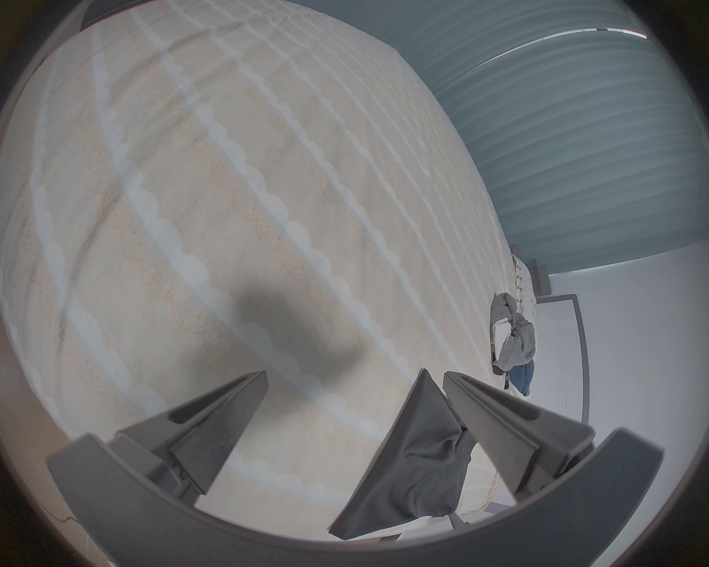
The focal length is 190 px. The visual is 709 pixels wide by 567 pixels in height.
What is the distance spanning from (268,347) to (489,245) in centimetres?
74.2

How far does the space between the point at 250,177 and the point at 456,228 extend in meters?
0.395

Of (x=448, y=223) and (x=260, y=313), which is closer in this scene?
(x=260, y=313)

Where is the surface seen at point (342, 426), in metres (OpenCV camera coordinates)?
(-0.010, 0.124, 0.144)

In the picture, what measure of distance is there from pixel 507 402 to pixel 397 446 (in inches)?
6.83

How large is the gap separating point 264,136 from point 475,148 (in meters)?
1.492

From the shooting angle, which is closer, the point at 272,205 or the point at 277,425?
the point at 277,425

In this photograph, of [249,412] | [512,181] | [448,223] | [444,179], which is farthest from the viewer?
[512,181]

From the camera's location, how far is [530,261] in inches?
52.71

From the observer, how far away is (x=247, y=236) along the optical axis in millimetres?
121

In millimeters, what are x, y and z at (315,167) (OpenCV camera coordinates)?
(-38, -113, 166)

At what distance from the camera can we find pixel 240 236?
4.65 inches

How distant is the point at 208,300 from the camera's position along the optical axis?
0.100m

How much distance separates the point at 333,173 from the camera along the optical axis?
0.180m

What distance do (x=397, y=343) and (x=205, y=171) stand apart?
23.4cm

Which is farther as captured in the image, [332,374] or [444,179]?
[444,179]

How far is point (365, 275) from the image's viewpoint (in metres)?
0.187

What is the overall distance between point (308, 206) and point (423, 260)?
177mm

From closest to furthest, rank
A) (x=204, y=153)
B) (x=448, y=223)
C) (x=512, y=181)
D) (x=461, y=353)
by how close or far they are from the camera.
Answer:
(x=204, y=153), (x=461, y=353), (x=448, y=223), (x=512, y=181)

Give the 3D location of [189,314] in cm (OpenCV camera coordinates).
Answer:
(-9.7, 1.8, 9.1)

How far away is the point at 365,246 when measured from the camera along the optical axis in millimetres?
193

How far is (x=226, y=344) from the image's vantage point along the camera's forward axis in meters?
0.103

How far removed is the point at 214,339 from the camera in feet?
0.323
